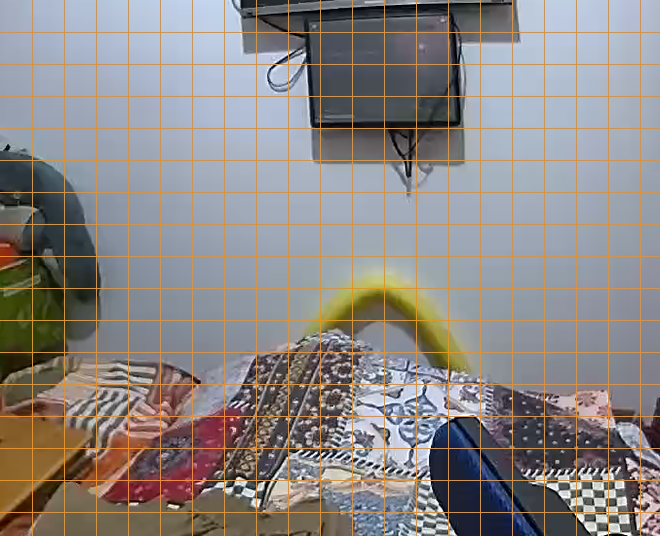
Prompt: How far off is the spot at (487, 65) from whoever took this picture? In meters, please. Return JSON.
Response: {"answer_m": 1.51}

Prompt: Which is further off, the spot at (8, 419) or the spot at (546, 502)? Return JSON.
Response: {"answer": "spot at (8, 419)"}

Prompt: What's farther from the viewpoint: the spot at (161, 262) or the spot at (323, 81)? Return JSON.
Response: {"answer": "spot at (161, 262)"}

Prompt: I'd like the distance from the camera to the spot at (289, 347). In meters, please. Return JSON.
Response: {"answer_m": 1.02}

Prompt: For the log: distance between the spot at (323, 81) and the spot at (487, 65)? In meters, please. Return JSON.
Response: {"answer_m": 0.45}

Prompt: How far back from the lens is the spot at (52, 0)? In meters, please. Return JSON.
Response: {"answer_m": 1.66}

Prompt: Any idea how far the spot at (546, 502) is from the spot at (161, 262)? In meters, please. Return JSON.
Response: {"answer_m": 1.78}

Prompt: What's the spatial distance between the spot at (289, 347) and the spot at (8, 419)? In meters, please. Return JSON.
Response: {"answer_m": 0.52}

